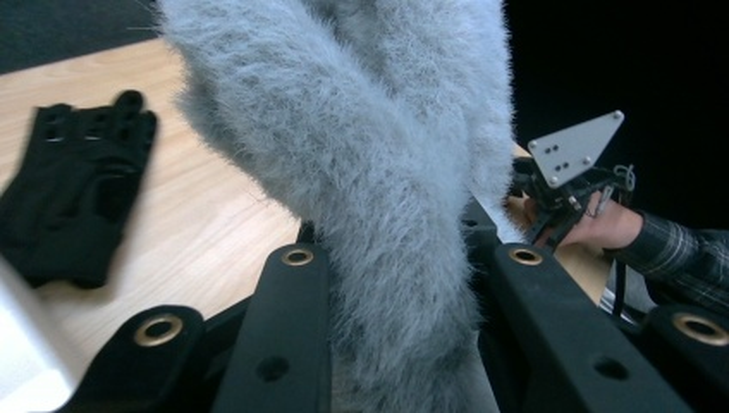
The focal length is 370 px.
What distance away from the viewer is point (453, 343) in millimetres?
78

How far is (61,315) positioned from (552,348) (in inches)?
12.96

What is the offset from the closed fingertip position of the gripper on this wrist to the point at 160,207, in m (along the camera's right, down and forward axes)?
(-0.194, -0.001, 0.223)

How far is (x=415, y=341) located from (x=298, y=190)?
4.1cm

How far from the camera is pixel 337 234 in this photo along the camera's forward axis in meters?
0.08

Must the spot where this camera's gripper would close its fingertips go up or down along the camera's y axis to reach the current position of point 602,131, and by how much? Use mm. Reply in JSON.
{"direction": "up", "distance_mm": 70}

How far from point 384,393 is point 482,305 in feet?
0.09

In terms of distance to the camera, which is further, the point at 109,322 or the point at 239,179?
the point at 239,179

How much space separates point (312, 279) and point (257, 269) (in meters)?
0.28

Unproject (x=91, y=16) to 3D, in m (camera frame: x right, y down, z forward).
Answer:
(-0.331, -0.231, 0.449)

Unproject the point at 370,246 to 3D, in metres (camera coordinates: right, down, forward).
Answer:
(0.001, 0.008, 0.079)

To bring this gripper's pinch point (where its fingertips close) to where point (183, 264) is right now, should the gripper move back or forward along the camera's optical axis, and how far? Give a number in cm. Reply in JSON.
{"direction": "forward", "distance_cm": 20.1}

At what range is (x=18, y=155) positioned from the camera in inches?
12.68

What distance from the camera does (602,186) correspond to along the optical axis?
359 millimetres

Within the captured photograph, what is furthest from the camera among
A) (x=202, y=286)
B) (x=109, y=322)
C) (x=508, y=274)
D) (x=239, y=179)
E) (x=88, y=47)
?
(x=88, y=47)

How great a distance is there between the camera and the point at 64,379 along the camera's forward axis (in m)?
0.23

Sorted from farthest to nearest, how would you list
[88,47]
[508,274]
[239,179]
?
[88,47] → [239,179] → [508,274]

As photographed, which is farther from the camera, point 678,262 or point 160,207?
point 678,262

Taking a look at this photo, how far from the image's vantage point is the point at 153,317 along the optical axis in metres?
0.06

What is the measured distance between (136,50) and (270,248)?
30.3cm

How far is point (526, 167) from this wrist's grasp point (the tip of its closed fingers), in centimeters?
34.1

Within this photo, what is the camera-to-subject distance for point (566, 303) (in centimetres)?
6.1

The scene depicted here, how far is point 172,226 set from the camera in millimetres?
328

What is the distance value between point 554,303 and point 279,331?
4.4 cm

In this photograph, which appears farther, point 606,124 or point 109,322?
point 606,124

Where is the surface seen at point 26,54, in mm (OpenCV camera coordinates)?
(-353, -159, 388)

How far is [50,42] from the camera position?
407 mm
